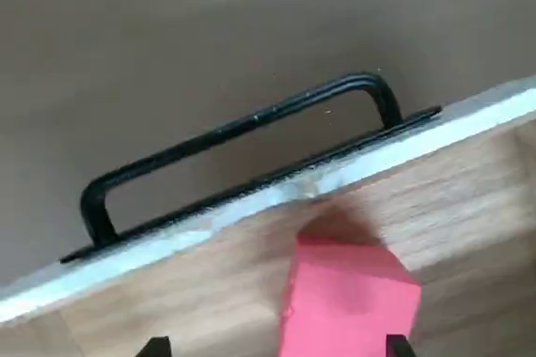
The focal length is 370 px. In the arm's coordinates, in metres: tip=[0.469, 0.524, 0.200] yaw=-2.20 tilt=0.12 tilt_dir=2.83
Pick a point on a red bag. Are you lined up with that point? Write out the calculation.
Red bag: at (343, 308)
Going straight down, the gripper lands at: (282, 317)
Error right in the picture: about 0.028 m
Error up in the picture: about 0.003 m
Picture right, in the arm's axes = (cos(yaw), sin(yaw)) = (cos(-2.20), sin(-2.20)) = (-0.589, -0.808)
Picture up, in the arm's axes = (-sin(yaw), cos(yaw)) = (0.808, -0.589)
Move = error right * picture right + error up * picture up = 0.028 * (-0.589, -0.808) + 0.003 * (0.808, -0.589) = (-0.014, -0.024) m
Goal = tip + move = (0.469, 0.524) + (-0.014, -0.024) = (0.455, 0.500) m
Length of the move = sqrt((-0.014)^2 + (-0.024)^2) = 0.028 m
Lined up (within 0.02 m)? 0.028 >= 0.02, so no
